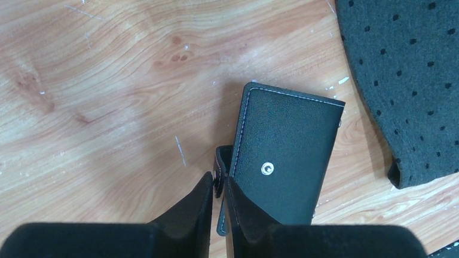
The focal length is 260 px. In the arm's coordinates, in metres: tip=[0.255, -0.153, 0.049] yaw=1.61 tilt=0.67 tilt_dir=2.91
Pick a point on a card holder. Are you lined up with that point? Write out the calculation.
Card holder: at (288, 125)
Spot straight below the gripper: (207, 158)
Error right in the picture ≈ 0.048 m
Error up in the picture ≈ 0.027 m
Picture right, in the arm's axes = (cos(yaw), sin(yaw)) = (cos(1.61), sin(1.61)) = (-0.039, 0.999)
Picture up, in the arm's axes = (-sin(yaw), cos(yaw)) = (-0.999, -0.039)
Move = error right × picture right + error up × picture up = 0.048 × (-0.039, 0.999) + 0.027 × (-0.999, -0.039) = (-0.029, 0.047) m
Target = tip + move = (0.255, -0.153) + (-0.029, 0.047) = (0.226, -0.106) m
Distance to move = √((-0.029)² + 0.047²) = 0.055 m
Lined up (within 0.02 m)? 0.055 ≥ 0.02, so no
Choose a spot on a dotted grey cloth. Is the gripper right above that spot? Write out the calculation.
Dotted grey cloth: at (406, 35)
Spot straight below the gripper: (207, 158)
Error right in the picture ≈ 0.144 m
Error up in the picture ≈ 0.090 m
Picture right, in the arm's axes = (cos(yaw), sin(yaw)) = (cos(1.61), sin(1.61)) = (-0.039, 0.999)
Picture up, in the arm's axes = (-sin(yaw), cos(yaw)) = (-0.999, -0.039)
Move = error right × picture right + error up × picture up = 0.144 × (-0.039, 0.999) + 0.090 × (-0.999, -0.039) = (-0.096, 0.140) m
Target = tip + move = (0.255, -0.153) + (-0.096, 0.140) = (0.159, -0.013) m
Distance to move = √((-0.096)² + 0.140²) = 0.170 m
Lined up (within 0.02 m)? 0.170 ≥ 0.02, so no
